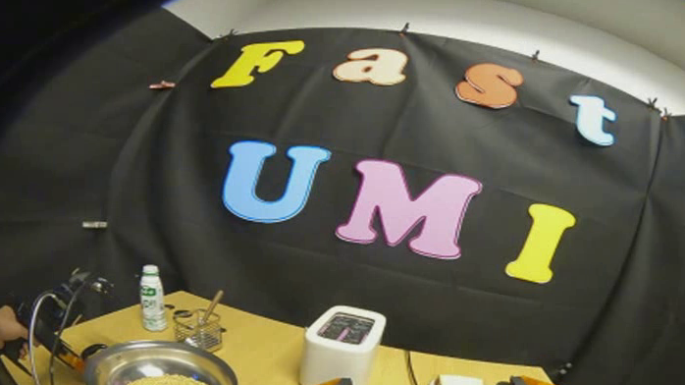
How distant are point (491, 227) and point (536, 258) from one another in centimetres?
16.9

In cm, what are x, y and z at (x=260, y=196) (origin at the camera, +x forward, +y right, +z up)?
(88.4, -25.3, 0.1)

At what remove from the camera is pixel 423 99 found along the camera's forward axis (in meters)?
0.80

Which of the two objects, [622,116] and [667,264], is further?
[622,116]

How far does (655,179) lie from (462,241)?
76.2 cm

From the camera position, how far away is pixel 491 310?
2.234 ft

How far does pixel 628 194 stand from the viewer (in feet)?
2.00

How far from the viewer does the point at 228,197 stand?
0.92 meters

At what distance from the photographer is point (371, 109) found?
2.739ft

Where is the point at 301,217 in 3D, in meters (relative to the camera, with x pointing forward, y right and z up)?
(0.842, -0.116, -0.074)

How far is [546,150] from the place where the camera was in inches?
27.52

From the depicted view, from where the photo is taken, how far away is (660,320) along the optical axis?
38.3 centimetres

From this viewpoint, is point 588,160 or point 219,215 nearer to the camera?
point 588,160

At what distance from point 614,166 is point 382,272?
0.83 meters

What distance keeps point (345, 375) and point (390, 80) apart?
2.833 ft

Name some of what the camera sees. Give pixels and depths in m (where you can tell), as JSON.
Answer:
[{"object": "pot", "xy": [161, 363]}, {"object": "white toaster", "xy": [342, 344], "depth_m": 0.412}]

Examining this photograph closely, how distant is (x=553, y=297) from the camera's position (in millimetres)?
638
